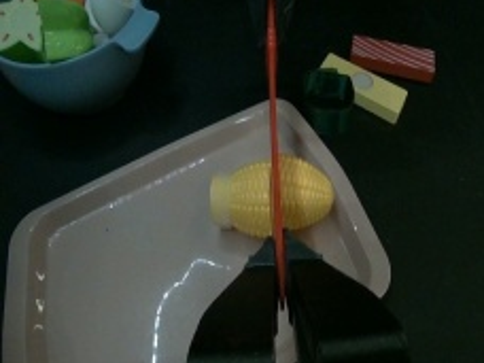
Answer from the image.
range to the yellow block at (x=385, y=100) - 245 millimeters
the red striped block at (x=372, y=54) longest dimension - 66 millimeters
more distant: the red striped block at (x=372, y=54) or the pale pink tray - the red striped block
